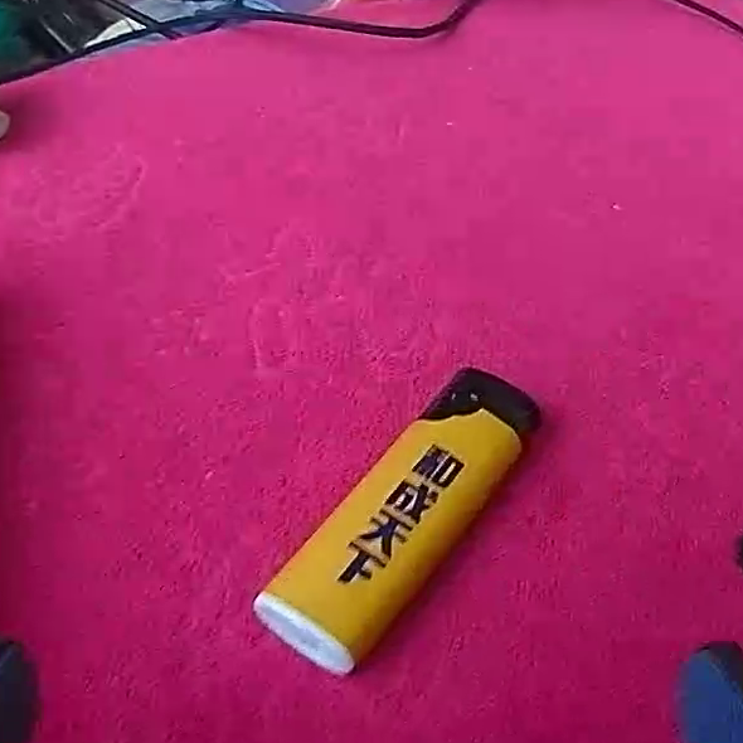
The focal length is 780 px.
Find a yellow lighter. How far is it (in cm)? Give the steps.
Pixel: (398, 539)
Endpoints: (359, 480), (449, 555)
Size in pixels = sqrt((449 - 359)^2 + (555 - 480)^2) = 117 px
Actual size ≈ 2.4 cm
Depth = focal length * actual size / size in pixels = 780 * 2.4 / 117 = 16.0 cm
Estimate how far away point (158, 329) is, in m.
0.205
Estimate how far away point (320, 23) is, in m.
0.307
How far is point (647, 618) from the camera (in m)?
0.160
